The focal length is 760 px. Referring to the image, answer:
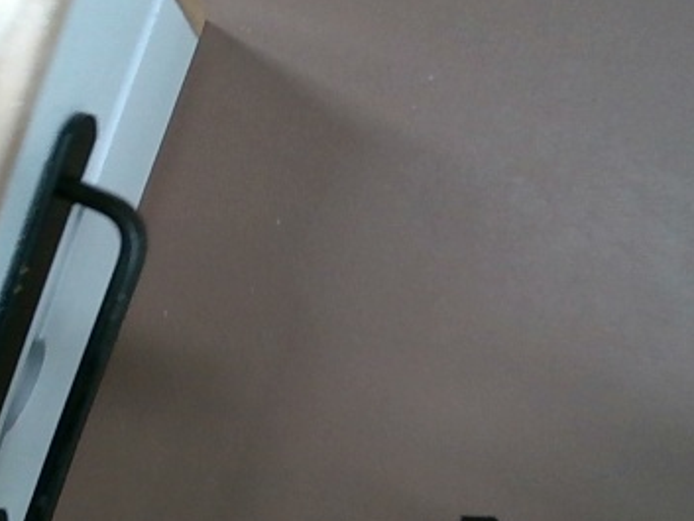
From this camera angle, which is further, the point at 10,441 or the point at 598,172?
the point at 598,172

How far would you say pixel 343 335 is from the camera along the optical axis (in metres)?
0.401

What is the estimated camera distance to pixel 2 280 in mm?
204

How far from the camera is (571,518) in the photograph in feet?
1.363

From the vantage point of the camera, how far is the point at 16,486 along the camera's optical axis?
0.851ft

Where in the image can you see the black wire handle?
(95, 356)

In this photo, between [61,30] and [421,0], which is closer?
[61,30]

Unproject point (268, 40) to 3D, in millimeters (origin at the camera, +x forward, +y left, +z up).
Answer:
(387, 40, 112)

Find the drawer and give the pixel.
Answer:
(97, 168)

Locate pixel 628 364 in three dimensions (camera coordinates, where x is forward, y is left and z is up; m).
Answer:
(0.411, -0.147, -0.055)

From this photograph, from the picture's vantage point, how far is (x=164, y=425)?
39.8 cm

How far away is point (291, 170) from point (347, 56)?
0.064 m

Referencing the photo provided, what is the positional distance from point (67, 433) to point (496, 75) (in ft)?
0.897

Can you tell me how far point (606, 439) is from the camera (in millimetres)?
413

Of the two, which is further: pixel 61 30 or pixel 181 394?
pixel 181 394

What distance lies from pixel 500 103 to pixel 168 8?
7.22 inches

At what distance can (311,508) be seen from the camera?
407 mm

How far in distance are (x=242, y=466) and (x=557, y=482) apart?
168 millimetres

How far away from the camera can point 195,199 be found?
39.1 cm
